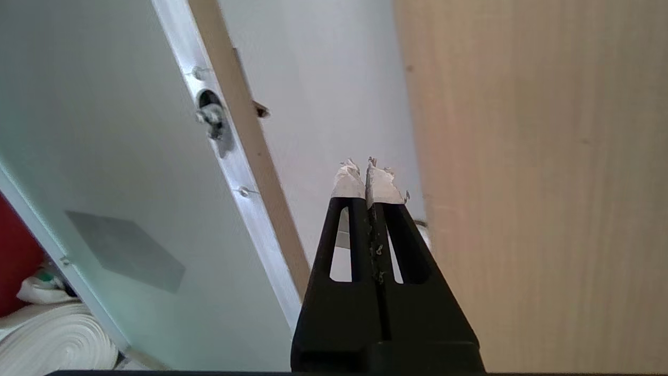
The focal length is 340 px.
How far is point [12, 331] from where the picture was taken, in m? The camera is 0.59 m from point [12, 331].
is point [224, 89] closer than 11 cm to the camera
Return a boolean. False
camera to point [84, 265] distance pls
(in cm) That's 61 cm.
